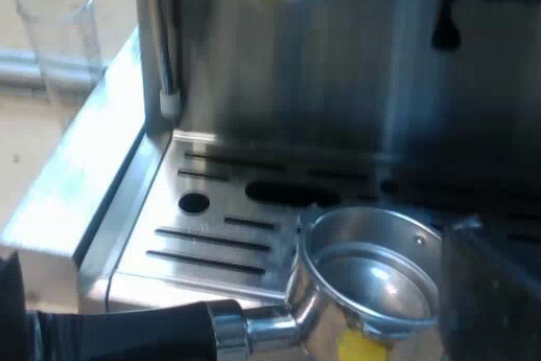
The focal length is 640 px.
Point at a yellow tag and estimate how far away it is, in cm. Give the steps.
Location: (363, 357)
Edges: (338, 355), (386, 355)
Span in pixels = 386 - 338 = 48 px
Actual span ≈ 1.6 cm
Depth = focal length × actual span / span in pixels = 640 × 1.6 / 48 = 21.3 cm
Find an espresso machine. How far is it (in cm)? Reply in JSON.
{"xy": [333, 51], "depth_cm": 35.5}
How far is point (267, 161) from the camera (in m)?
0.399
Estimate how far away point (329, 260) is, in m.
0.238
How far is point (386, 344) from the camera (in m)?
0.204
